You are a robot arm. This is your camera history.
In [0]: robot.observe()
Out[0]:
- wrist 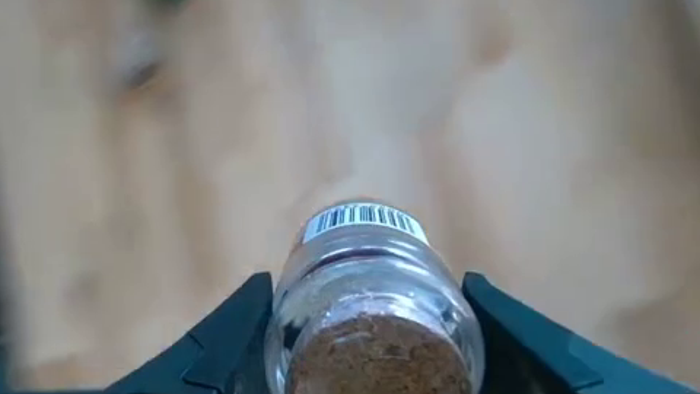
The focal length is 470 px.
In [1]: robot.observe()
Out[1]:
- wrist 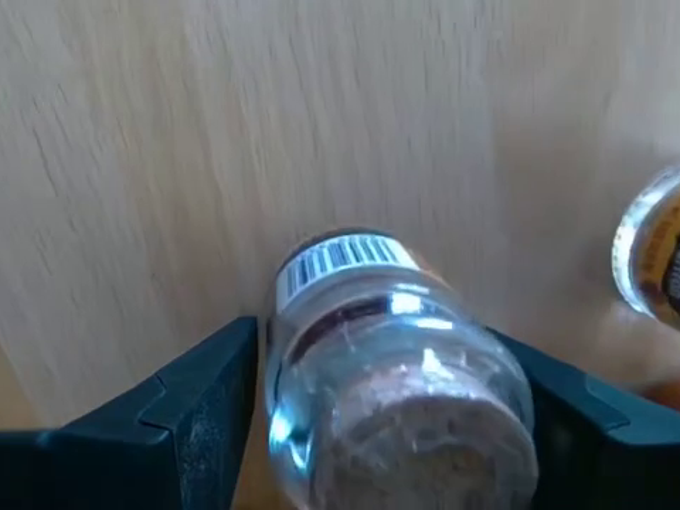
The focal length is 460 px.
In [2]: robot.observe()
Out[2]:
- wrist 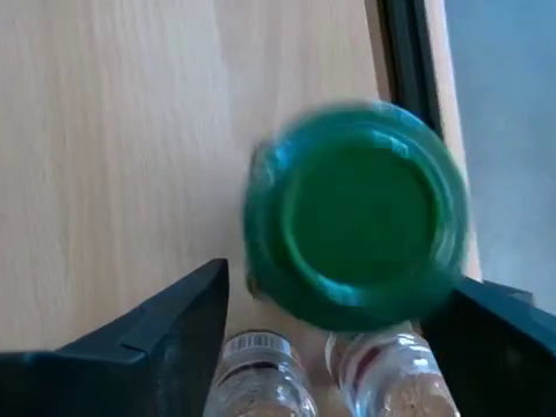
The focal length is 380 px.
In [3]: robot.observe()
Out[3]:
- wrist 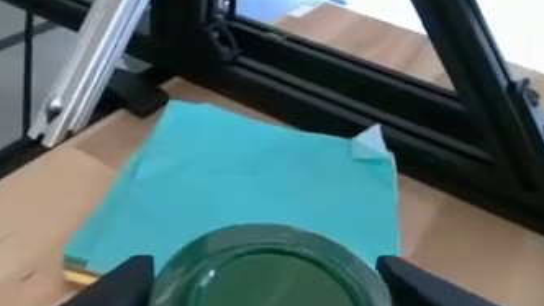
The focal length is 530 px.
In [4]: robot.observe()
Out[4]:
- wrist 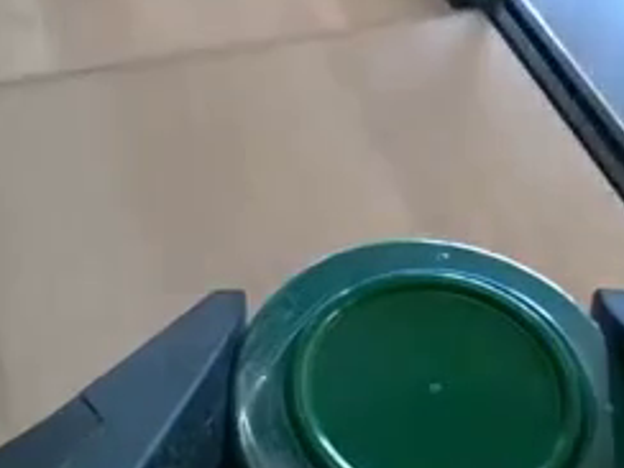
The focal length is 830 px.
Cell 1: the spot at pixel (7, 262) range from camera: 99 millimeters
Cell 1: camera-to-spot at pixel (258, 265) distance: 107 millimeters
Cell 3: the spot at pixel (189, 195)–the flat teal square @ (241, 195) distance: 24 millimeters
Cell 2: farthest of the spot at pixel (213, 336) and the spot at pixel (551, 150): the spot at pixel (551, 150)
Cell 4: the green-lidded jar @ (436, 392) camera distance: 86 millimeters
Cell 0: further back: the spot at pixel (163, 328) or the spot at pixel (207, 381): the spot at pixel (163, 328)
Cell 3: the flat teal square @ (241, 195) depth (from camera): 245 millimeters
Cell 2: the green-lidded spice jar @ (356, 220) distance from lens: 68 millimeters
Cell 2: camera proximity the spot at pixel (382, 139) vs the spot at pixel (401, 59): the spot at pixel (382, 139)
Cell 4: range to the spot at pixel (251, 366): 90 millimeters
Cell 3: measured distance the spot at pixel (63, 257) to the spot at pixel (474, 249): 192 millimeters
